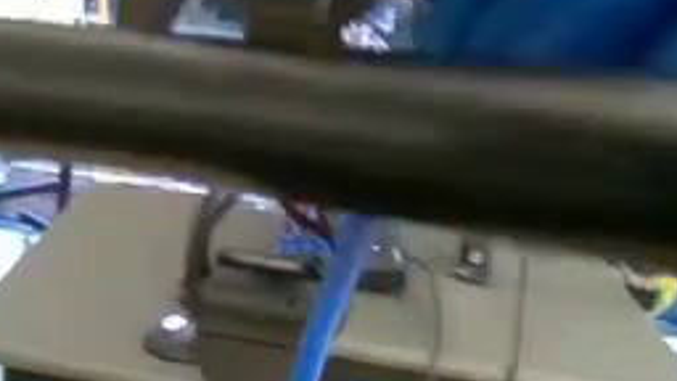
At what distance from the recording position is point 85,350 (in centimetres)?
87.7

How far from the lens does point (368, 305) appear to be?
93.7 centimetres

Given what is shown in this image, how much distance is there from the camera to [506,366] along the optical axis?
0.868 meters

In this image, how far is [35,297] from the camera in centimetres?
96.4

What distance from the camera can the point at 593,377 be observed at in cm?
88.2

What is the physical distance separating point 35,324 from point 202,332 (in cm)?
52.8

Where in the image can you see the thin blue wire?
(318, 353)

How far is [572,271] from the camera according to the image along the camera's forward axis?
116.5cm

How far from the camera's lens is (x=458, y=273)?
1061 millimetres

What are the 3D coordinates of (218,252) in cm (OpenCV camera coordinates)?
(-6.7, 3.4, 46.6)

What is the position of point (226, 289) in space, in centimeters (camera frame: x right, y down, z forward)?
(-6.1, 5.3, 45.4)

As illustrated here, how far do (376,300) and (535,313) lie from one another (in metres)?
0.186

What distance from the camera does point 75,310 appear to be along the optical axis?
954 mm
